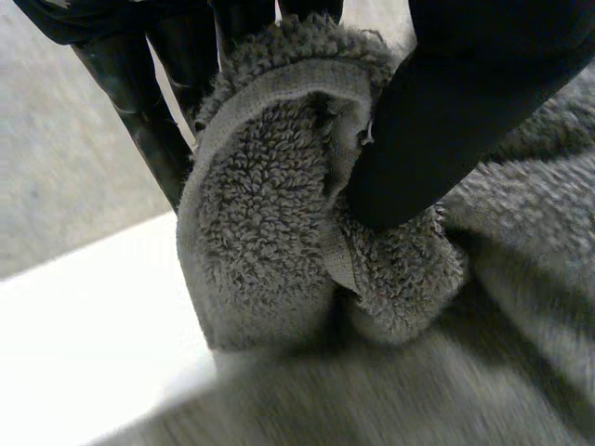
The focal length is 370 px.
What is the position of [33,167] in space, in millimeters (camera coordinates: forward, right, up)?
(519, -379, 84)

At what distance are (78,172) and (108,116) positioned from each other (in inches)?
3.77

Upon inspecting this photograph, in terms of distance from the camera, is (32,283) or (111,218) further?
(111,218)

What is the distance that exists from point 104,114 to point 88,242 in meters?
0.198

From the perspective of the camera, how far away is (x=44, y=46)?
500 millimetres

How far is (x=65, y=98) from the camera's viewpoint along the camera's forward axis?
0.522m

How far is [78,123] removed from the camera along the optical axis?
0.535 m

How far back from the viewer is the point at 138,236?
52.8cm

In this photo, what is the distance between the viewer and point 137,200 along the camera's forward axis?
592 mm

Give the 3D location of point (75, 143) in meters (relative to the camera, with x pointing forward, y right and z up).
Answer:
(0.538, -0.331, 0.123)

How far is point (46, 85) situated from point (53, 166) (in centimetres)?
11.3

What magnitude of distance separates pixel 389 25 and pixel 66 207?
0.705 metres

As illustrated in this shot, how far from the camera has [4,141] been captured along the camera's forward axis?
49.8cm

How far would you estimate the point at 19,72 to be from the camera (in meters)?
0.492

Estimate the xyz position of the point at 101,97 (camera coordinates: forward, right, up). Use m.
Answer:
(0.543, -0.295, 0.194)

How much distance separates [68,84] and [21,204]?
7.34 inches

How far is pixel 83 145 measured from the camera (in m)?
0.543

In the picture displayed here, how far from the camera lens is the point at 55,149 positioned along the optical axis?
1.729 ft

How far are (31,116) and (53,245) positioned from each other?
0.188 metres
